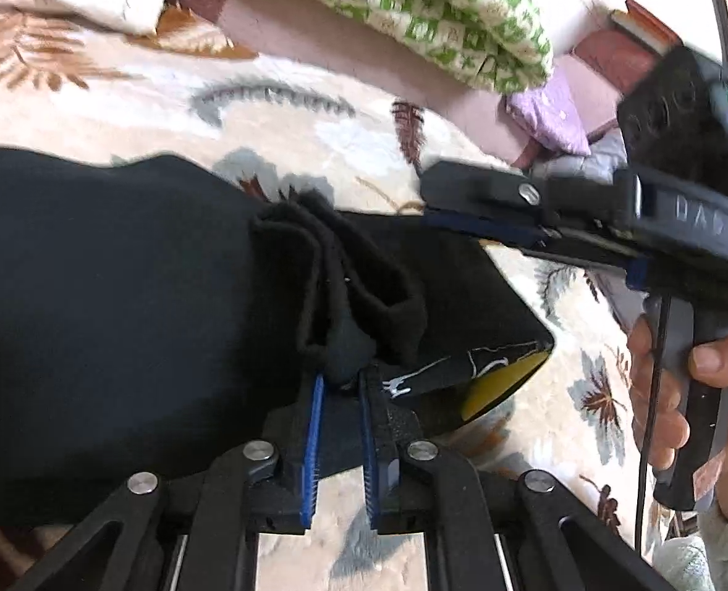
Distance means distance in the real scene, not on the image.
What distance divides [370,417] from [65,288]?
0.105m

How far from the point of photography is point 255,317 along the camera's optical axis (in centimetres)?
13.4

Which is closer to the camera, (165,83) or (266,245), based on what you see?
(266,245)

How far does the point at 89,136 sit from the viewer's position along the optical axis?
16.2cm

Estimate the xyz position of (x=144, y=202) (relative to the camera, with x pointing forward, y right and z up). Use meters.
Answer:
(0.132, -0.088, 0.037)

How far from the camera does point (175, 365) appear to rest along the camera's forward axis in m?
0.115

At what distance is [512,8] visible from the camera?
346 mm

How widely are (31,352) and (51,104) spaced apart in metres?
0.178

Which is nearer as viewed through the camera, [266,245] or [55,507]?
[55,507]

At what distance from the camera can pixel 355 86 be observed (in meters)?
0.462

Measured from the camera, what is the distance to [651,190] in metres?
0.081

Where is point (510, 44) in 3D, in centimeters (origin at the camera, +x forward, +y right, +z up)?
(40.2, 20.2, 33.1)

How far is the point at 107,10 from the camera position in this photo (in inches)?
7.81

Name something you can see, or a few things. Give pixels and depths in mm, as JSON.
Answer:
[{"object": "black pants", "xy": [52, 294], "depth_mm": 93}, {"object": "purple cushion", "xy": [552, 115], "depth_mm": 633}, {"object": "leaf-patterned blanket", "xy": [299, 134], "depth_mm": 300}]

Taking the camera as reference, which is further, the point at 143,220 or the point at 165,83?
the point at 165,83

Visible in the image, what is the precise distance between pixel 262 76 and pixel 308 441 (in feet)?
1.230

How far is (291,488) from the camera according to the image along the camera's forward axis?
70 mm

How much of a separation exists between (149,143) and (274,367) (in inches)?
6.44
